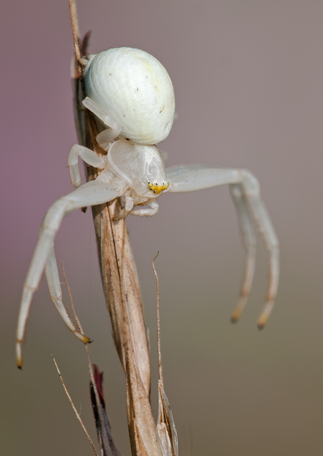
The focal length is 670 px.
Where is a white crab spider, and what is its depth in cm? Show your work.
Position in the image: (140, 172)
Edge pixels: (121, 47), (233, 318)
Apparent size = sqrt((233 - 121)^2 + (318 - 47)^2) = 293 px
Physical size: about 1.7 cm
Distance = focal length * physical size / apparent size = 670 * 1.7 / 293 = 3.9 cm
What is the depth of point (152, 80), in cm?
3.8
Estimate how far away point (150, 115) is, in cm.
3.8
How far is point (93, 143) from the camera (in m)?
0.04
